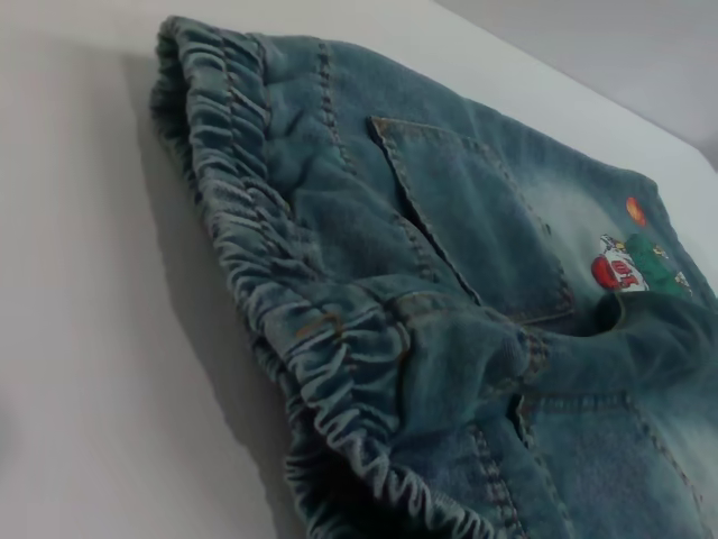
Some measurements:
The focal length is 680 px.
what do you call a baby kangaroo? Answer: a joey
How far does the camera sit from the spot at pixel (x=390, y=32)? Round it. Write numbers in words. Answer: forty-five centimetres
How much farther away does the spot at pixel (x=527, y=208) sit than the puckered waistband at pixel (x=269, y=281)? Round it. Write numbers in words. Answer: nineteen centimetres
How far away does the spot at pixel (x=497, y=130) sit from the point where this was shot? Round it. Write numbers in words. Answer: forty-five centimetres
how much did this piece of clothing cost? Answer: can't tell from the photo
Which is the closer of the two, the spot at pixel (x=527, y=395) or the spot at pixel (x=113, y=491)? Answer: the spot at pixel (x=113, y=491)
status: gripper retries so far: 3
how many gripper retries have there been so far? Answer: there have been 3 gripper retries so far.
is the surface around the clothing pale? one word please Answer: yes
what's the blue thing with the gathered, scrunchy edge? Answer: it's a denim garment with an elastic waist, like a pair of jeans or shorts.
